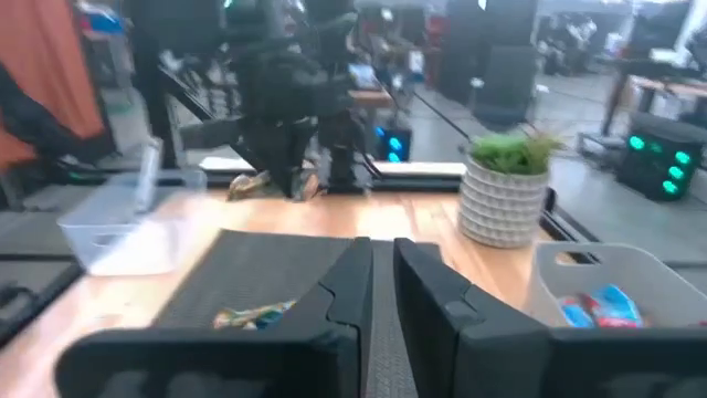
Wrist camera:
1. Would you be wrong to say the white patterned pot at pixel (502, 198) is in neither the centre nor the left of the picture?
A) no B) yes
A
2. Sorting the image centre and the white patterned pot at pixel (502, 198) by x ascending, which comes first, the centre or the object?
A) the centre B) the object
A
